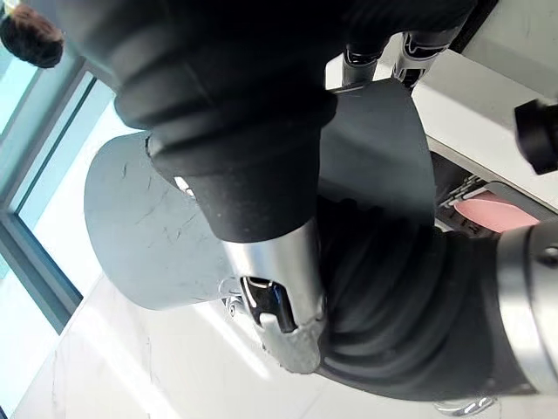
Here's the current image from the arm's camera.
Q: What depth does the camera see point x=336, y=133 at (inches)? Roughly is fine.
A: approx. 4 in
Q: Depth reading at point x=495, y=235 (inches)? Roughly is fine.
A: approx. 3 in
Q: Estimate the real-world distance between point x=189, y=368 and point x=336, y=133. In inches, please. Roughly is fine.
A: approx. 26 in
Q: Tell me if point x=500, y=297 is nearer to the camera than 1.6 in. Answer yes or no.
A: no
Q: Which of point x=189, y=368 and point x=268, y=343 is the camera farther from?
A: point x=189, y=368
Q: Along the viewing direction, how far away is point x=374, y=289 (inches)? Roughly is fine.
A: approx. 3 in
Q: Tell me if point x=406, y=283 is beyond 2 in from the camera. Answer yes or no.
A: yes
